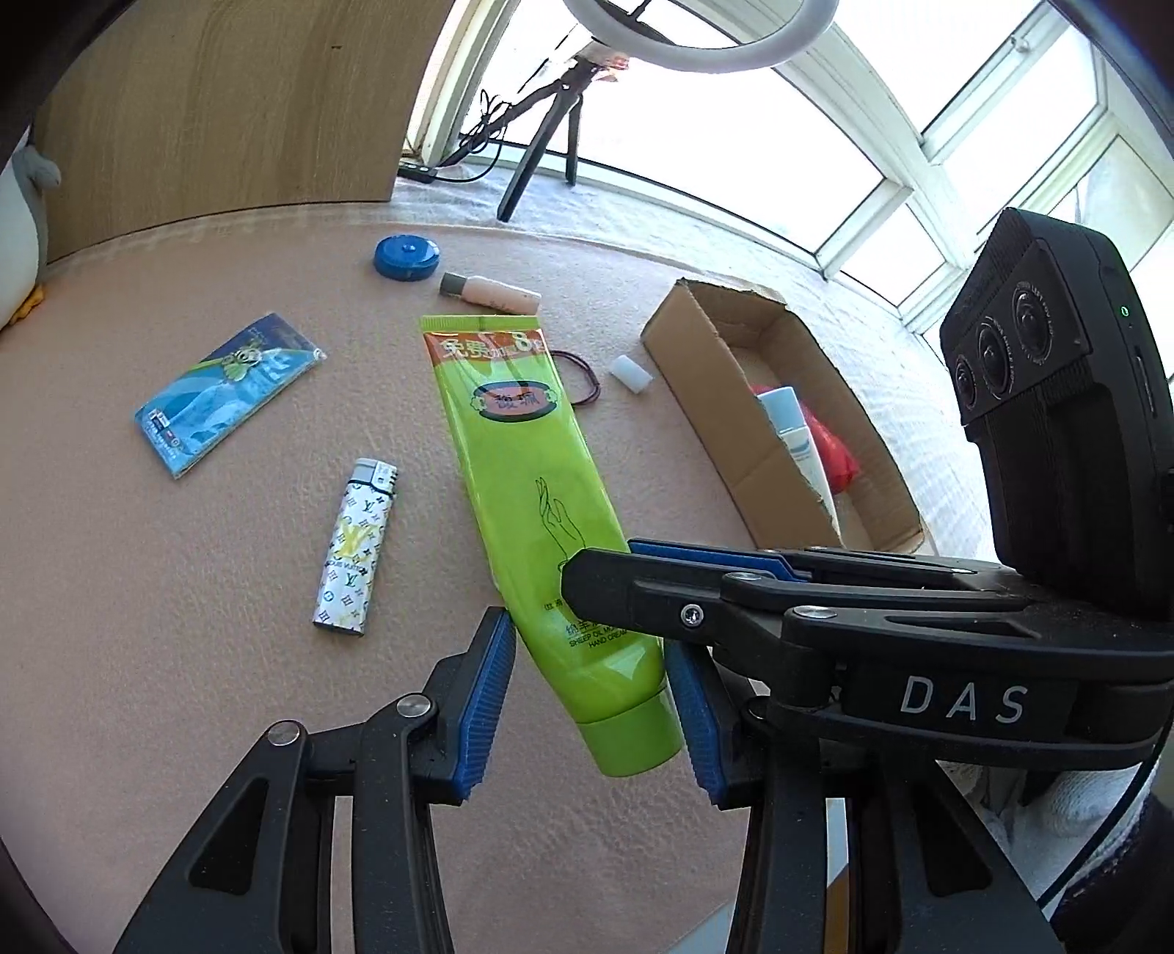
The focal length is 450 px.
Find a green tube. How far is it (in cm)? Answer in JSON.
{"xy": [532, 481], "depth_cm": 13.3}
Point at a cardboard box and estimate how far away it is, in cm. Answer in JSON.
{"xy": [715, 343], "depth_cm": 29.1}
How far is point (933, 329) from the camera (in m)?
1.246
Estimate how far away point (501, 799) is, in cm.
16.0
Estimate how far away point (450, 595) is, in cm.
19.7
